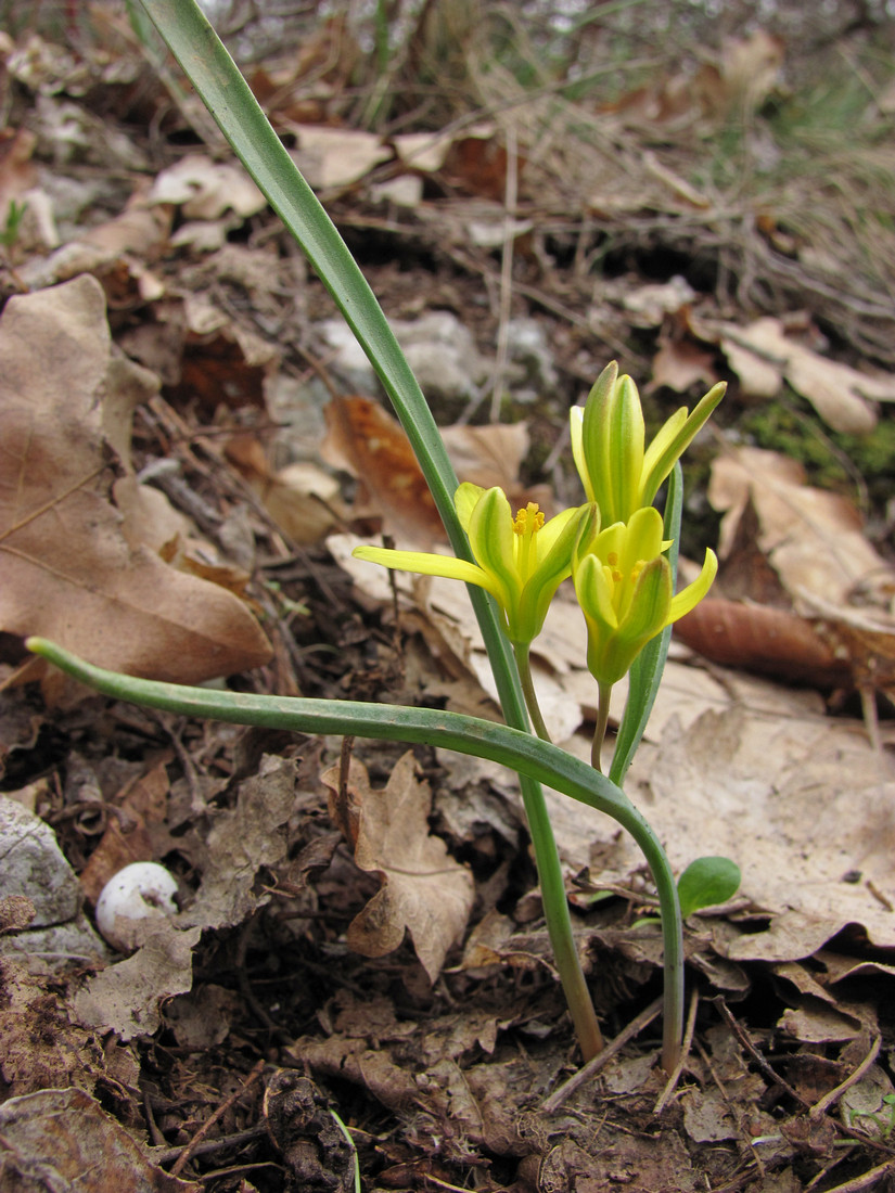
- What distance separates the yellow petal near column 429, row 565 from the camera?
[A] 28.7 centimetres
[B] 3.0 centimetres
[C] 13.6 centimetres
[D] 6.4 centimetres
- C
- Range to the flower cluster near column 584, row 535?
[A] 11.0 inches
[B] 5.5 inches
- B
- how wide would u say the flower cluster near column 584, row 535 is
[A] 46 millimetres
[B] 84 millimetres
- A
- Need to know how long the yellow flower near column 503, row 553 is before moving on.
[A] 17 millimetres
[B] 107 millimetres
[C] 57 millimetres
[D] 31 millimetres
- D
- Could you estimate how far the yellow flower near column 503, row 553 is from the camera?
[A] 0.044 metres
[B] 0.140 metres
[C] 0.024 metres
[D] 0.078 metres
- B
